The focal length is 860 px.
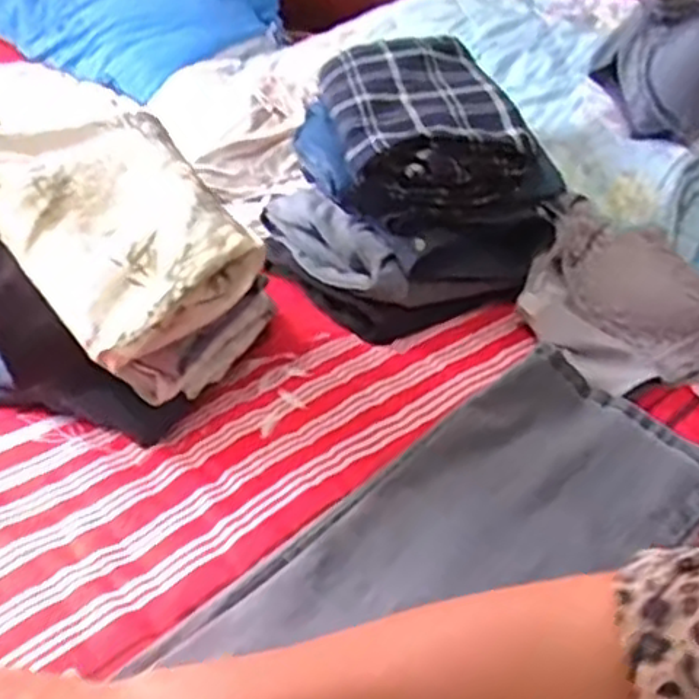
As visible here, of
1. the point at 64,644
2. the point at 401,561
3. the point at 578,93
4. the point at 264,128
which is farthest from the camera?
the point at 264,128

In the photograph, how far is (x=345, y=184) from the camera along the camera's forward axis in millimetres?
790

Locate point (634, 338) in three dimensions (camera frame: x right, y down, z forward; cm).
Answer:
(26.9, -1.0, 82.5)

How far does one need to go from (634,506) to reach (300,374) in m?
0.308

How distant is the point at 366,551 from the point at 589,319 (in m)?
0.363

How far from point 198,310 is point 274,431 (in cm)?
12.2

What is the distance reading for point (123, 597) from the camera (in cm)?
57.8

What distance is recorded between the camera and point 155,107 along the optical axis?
136.4 centimetres

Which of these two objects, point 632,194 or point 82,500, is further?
point 632,194

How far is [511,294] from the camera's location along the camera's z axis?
85.7 cm

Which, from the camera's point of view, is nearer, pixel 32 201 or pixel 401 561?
pixel 401 561

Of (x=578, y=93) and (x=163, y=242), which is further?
(x=578, y=93)

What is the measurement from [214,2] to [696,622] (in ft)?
4.550

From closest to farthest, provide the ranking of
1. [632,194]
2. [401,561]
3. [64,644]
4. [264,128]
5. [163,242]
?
1. [64,644]
2. [401,561]
3. [163,242]
4. [632,194]
5. [264,128]

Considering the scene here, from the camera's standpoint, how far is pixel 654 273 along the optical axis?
83.7cm

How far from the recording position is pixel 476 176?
80.0 centimetres

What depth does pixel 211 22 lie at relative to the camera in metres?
1.444

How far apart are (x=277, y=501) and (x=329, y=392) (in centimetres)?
13.8

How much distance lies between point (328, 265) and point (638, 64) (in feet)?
1.277

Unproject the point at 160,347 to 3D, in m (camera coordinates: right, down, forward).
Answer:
(-0.149, -0.002, 0.671)

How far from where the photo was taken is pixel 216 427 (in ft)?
2.393

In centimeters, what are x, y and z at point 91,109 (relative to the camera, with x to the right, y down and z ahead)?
(-42.0, -38.9, 138.4)

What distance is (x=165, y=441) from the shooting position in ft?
2.348
